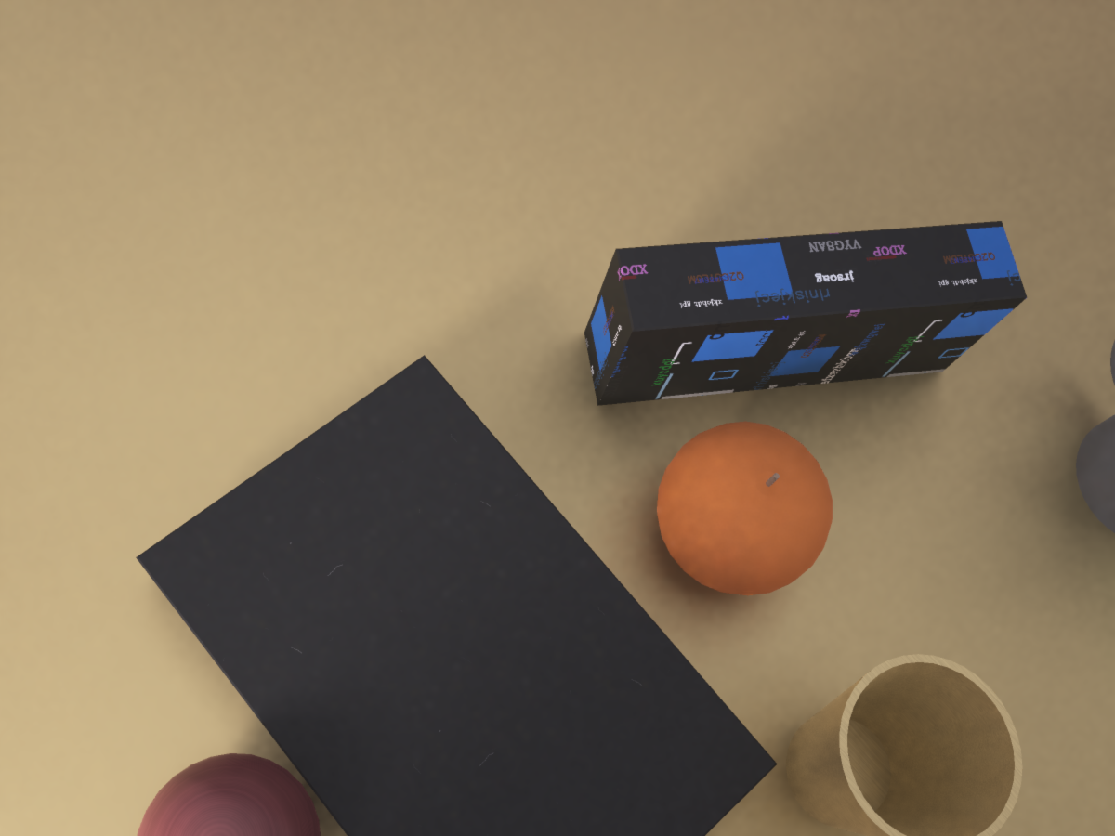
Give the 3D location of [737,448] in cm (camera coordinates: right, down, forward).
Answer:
(7.5, 1.3, 47.5)

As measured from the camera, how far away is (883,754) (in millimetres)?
499

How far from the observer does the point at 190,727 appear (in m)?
0.467

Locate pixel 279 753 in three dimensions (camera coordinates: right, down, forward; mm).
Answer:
(-115, 139, 468)

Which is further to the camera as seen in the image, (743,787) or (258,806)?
(743,787)

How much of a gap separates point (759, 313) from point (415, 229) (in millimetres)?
185

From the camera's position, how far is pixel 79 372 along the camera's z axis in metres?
0.515

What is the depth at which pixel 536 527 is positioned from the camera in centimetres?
48.0

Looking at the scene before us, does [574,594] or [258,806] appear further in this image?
[574,594]

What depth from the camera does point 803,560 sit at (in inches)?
18.69

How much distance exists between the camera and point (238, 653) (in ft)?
1.456

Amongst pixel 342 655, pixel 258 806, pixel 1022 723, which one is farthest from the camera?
pixel 1022 723

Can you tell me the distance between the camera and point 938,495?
21.79 inches

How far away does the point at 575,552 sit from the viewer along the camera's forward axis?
1.568 ft

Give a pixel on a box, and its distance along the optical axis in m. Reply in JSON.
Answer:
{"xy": [796, 309], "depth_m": 0.482}

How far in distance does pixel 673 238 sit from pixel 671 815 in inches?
11.26

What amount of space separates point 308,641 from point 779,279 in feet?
0.809

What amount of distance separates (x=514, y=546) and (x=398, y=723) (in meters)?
0.085
